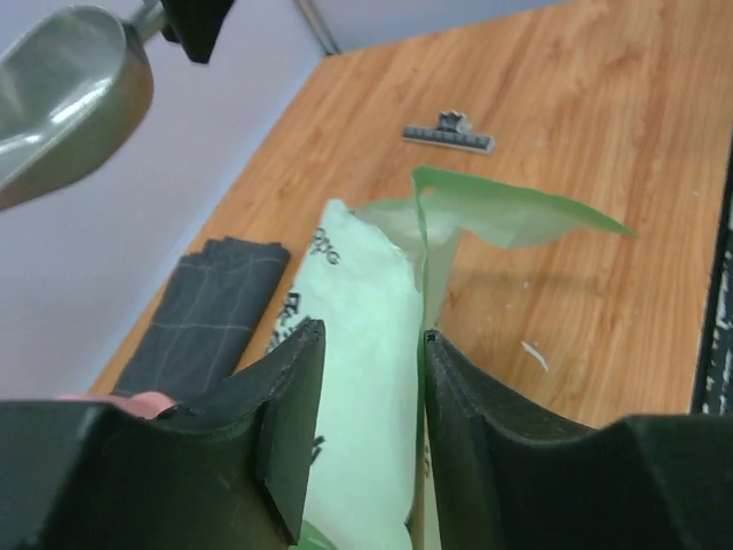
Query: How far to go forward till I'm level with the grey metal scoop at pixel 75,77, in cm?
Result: 16.6 cm
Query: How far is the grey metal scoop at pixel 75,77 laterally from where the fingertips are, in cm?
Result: 17.4 cm left
